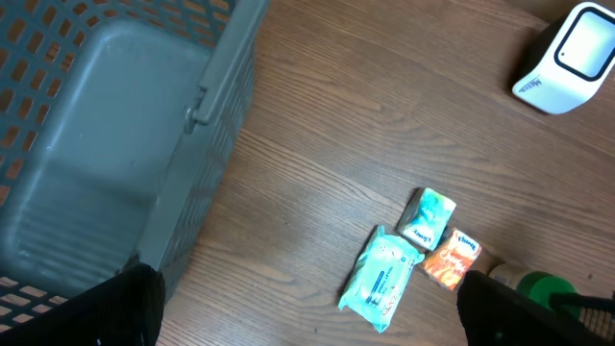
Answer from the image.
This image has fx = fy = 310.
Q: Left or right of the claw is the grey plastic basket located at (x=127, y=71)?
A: Left
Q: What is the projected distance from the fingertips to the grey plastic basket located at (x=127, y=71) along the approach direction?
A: ~37.0 cm
